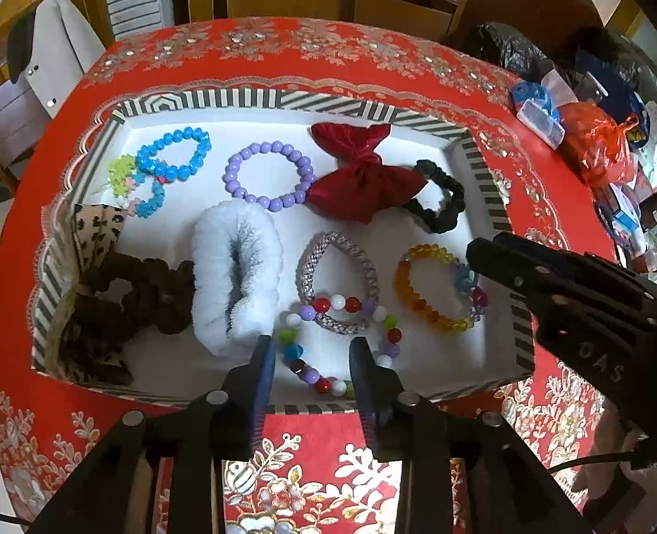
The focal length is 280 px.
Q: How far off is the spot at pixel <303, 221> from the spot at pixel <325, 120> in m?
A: 0.104 m.
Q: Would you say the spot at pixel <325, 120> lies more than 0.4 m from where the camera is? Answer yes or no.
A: No.
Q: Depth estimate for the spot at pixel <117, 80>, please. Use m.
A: 0.232 m.
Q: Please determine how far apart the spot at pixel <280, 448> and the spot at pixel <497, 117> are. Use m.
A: 0.498 m.
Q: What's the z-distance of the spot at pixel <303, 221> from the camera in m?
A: 0.195 m.
